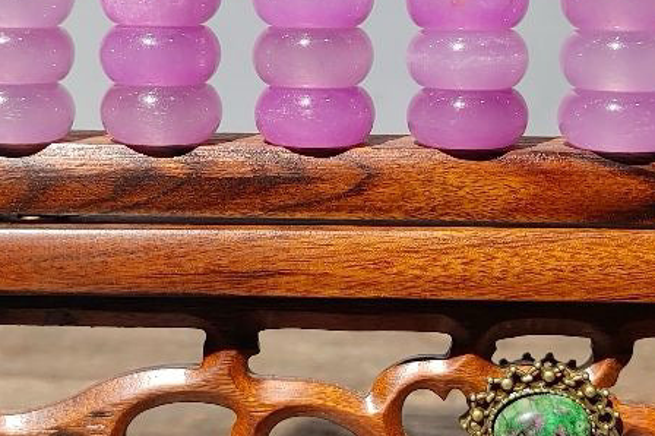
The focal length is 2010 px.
Q1. Say the depth of the speckled green stone brooch. Use a full sentence.
A1. The distance from the camera to the speckled green stone brooch is 11.8 inches.

